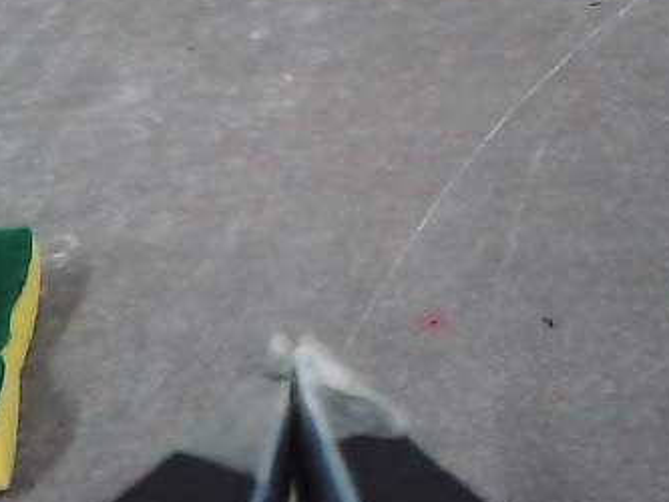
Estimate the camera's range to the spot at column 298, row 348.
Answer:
Along the camera's viewing axis, the spot at column 298, row 348 is 312 mm out.
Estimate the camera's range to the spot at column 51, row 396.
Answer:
Along the camera's viewing axis, the spot at column 51, row 396 is 309 mm out.
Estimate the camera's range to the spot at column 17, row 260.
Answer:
Along the camera's viewing axis, the spot at column 17, row 260 is 323 mm out.
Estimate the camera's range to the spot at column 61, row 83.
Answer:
Along the camera's viewing axis, the spot at column 61, row 83 is 506 mm out.
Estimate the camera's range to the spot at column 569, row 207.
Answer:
Along the camera's viewing axis, the spot at column 569, row 207 is 355 mm out.
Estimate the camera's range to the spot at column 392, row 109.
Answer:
Along the camera's viewing axis, the spot at column 392, row 109 is 433 mm out.
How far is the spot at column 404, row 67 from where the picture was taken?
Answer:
The spot at column 404, row 67 appears at a camera distance of 466 mm.
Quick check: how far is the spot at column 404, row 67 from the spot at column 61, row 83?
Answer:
The straight-line distance between the spot at column 404, row 67 and the spot at column 61, row 83 is 196 mm.
